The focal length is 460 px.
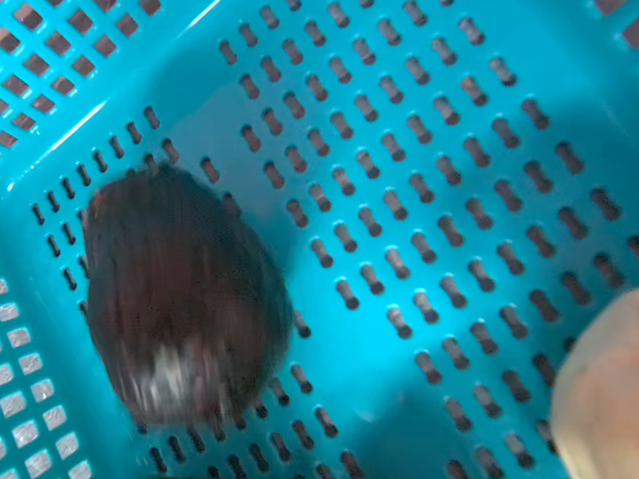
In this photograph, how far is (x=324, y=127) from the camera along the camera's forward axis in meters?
0.165

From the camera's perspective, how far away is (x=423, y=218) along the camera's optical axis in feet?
0.532

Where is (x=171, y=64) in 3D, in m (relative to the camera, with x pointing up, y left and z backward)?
(0.062, 0.056, -0.169)

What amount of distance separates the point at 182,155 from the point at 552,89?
11.6 centimetres

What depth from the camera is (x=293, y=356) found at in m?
0.163

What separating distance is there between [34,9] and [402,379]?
0.532ft

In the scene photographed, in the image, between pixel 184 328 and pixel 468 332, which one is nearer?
pixel 184 328

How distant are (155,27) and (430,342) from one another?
0.450 feet

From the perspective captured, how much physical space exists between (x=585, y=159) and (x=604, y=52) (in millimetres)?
27

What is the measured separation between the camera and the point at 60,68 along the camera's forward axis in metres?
0.147

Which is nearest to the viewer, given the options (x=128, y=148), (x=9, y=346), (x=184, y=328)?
(x=184, y=328)

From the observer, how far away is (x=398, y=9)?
0.542ft

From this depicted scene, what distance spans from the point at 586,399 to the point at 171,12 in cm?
15.8

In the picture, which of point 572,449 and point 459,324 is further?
point 459,324

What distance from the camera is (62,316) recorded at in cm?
16.7

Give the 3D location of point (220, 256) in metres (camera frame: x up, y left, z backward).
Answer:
(-0.004, 0.027, -0.121)

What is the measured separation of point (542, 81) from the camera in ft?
0.529

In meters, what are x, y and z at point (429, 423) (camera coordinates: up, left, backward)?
(-0.054, -0.032, -0.159)

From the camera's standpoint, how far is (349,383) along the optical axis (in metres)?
0.161

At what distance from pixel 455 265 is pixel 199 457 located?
0.107 metres

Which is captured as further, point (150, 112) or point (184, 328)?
point (150, 112)

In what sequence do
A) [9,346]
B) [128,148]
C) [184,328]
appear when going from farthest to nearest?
[128,148] → [9,346] → [184,328]

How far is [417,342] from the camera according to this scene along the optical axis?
161mm
